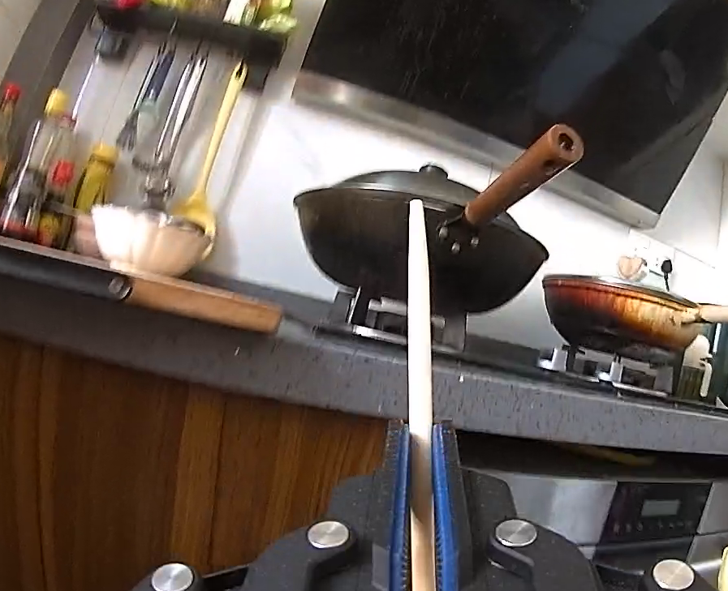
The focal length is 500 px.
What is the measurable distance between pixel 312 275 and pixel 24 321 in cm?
65.8

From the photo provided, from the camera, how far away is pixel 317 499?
0.37 m

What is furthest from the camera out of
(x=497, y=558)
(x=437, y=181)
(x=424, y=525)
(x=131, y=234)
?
(x=437, y=181)

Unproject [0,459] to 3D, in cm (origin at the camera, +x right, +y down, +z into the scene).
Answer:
(-30.0, 12.6, 31.1)

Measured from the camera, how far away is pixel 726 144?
1126mm

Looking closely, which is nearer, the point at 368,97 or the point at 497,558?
the point at 497,558

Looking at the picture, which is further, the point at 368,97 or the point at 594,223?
the point at 594,223

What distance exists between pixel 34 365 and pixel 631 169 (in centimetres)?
113.0

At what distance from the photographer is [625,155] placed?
38.06 inches

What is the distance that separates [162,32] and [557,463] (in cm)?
95.2

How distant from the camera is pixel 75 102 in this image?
0.81 m

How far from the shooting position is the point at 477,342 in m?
1.00

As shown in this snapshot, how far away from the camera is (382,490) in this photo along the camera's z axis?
92 millimetres

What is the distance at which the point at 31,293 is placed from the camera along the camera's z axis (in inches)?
11.66

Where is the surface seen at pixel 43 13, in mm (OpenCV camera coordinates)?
(-644, -553, 714)

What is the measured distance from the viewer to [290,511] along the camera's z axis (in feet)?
1.21

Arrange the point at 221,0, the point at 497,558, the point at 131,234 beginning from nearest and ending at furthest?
the point at 497,558, the point at 131,234, the point at 221,0

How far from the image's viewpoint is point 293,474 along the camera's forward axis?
0.37m

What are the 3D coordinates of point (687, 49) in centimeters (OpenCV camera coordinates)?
(67.9, -54.7, 81.6)

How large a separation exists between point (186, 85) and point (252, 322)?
27.52 inches

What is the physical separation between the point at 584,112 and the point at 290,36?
0.61m

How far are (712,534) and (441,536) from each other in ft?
2.21

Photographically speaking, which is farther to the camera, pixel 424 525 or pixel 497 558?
pixel 424 525
